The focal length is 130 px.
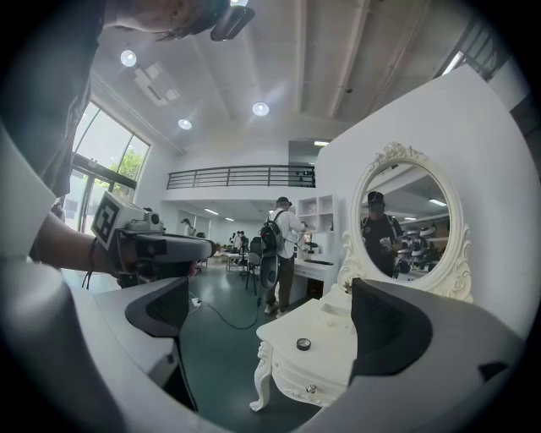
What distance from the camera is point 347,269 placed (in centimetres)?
57.7

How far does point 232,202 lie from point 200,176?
65.15 inches

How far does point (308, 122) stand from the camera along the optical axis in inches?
164.96

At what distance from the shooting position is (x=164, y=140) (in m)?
3.83

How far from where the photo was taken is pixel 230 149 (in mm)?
4429

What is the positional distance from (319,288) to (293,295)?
76.5 cm

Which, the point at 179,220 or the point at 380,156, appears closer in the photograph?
the point at 380,156

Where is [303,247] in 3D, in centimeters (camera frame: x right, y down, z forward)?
(64.2, 56.2, 228.3)

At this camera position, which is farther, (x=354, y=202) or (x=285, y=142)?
(x=285, y=142)

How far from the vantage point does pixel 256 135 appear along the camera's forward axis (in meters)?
4.43

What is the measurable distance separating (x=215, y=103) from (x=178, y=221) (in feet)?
16.42

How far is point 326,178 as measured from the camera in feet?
9.16

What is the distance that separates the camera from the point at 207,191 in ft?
13.91

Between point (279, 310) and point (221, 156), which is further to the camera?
point (221, 156)

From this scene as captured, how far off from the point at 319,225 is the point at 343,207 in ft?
1.70

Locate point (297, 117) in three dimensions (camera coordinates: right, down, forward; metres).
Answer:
(1.136, -3.945, 4.225)

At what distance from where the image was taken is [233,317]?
147.4cm

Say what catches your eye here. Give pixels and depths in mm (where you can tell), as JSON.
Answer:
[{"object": "oval mirror", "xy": [411, 224]}, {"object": "backpack", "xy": [278, 245], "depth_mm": 1717}, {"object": "vanity", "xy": [270, 326], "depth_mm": 438}]
